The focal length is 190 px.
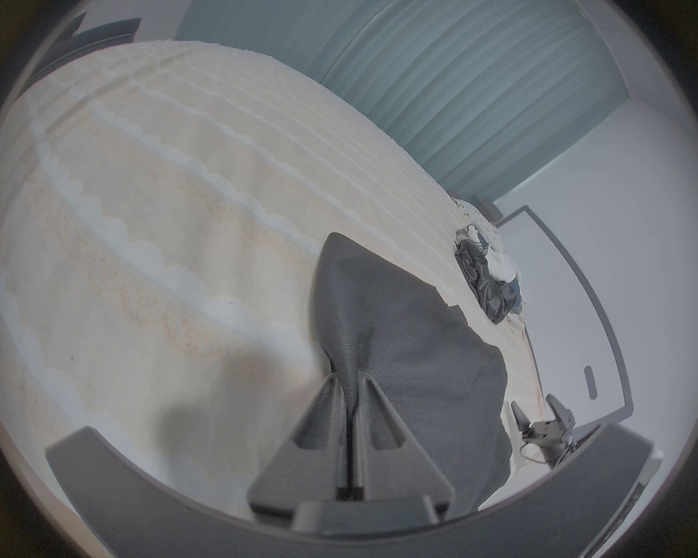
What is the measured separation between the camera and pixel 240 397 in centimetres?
6.9

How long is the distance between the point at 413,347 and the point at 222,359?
13.2 centimetres

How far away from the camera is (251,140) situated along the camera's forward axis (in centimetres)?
15.8

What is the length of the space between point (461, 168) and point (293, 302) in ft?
5.813

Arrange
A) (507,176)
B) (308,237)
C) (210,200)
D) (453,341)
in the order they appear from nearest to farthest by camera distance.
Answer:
(210,200), (308,237), (453,341), (507,176)

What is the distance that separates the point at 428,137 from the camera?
1.141 meters

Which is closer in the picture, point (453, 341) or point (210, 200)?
point (210, 200)

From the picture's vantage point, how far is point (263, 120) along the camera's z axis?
0.630ft

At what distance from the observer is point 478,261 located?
384 mm

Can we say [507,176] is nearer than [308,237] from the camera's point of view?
No

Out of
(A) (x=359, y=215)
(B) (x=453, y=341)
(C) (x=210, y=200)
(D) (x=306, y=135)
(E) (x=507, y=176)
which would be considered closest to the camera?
(C) (x=210, y=200)

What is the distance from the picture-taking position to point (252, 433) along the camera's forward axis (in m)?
0.063

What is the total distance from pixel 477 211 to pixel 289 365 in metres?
1.401

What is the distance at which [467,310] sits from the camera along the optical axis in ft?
0.993

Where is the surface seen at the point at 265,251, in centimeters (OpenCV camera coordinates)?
(-5.3, -1.8, 11.5)

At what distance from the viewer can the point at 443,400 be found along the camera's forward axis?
13.9 cm

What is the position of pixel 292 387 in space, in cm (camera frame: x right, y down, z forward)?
(-2.9, 5.5, 8.6)

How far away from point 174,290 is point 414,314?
0.548ft

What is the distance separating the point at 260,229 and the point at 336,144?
0.271 meters

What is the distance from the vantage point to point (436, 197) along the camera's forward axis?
2.252 feet

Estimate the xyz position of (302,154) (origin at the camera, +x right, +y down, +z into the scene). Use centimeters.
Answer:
(-5.7, -15.4, 20.4)

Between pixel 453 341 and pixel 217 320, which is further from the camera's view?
pixel 453 341
